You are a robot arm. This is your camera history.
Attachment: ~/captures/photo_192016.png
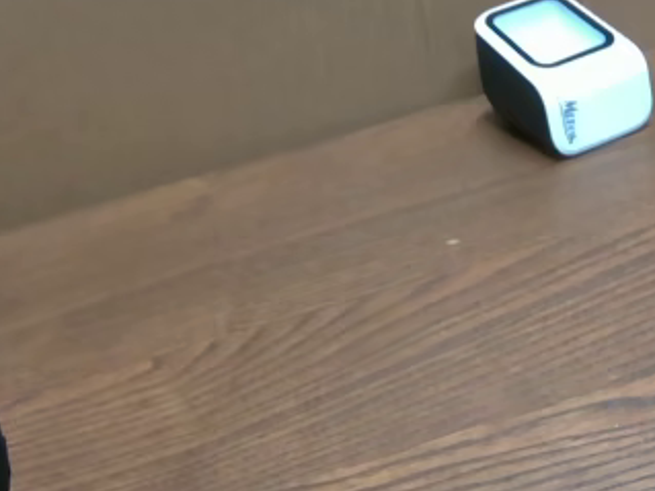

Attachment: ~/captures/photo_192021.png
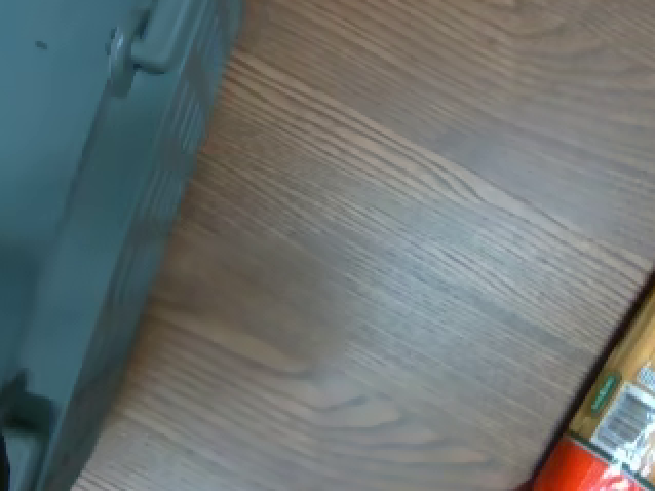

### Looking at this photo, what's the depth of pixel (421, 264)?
0.439m

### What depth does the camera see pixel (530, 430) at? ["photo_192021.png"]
0.440m

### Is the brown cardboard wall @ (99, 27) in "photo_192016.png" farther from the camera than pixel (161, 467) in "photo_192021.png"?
yes

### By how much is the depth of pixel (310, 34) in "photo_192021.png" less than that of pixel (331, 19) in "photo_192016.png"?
0.142m

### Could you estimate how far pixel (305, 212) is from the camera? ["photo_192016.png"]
0.516m

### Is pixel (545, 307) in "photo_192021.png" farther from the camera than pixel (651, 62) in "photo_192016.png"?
no

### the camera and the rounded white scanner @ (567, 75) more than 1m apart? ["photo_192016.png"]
no

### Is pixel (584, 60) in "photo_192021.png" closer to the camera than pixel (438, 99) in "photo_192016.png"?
yes

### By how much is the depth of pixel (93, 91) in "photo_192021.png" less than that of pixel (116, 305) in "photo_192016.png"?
0.062m

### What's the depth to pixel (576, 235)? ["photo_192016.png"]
0.404m

